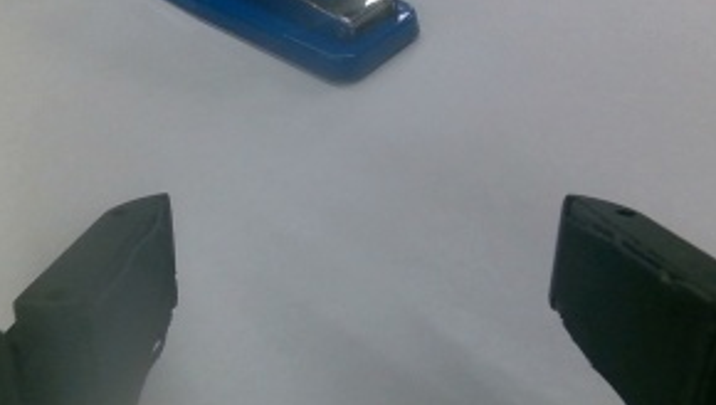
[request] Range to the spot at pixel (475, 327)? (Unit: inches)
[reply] 5.5 inches
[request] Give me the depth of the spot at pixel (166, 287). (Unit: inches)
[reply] 3.4 inches
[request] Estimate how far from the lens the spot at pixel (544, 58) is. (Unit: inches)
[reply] 8.3 inches
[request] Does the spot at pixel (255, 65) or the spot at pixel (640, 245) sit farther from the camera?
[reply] the spot at pixel (255, 65)
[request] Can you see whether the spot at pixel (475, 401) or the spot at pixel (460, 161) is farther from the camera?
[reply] the spot at pixel (460, 161)
